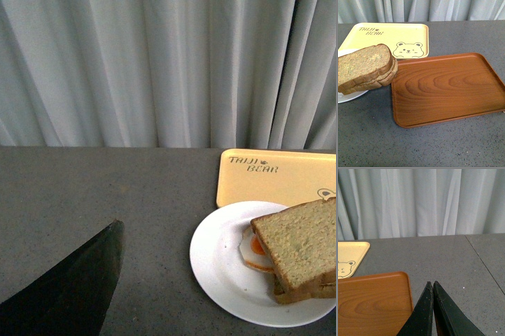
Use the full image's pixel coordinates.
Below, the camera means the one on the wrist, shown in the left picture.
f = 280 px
Input: Quick sanity check: is the plate @ 218,281 closer than 55 cm to the end effector tips?
Output: yes
Input: Distance of the fried egg @ 252,249 from the gripper fingertips in cm? Answer in a sentence.
Output: Measured at the fingertips, my distance to the fried egg @ 252,249 is 29.9 cm.
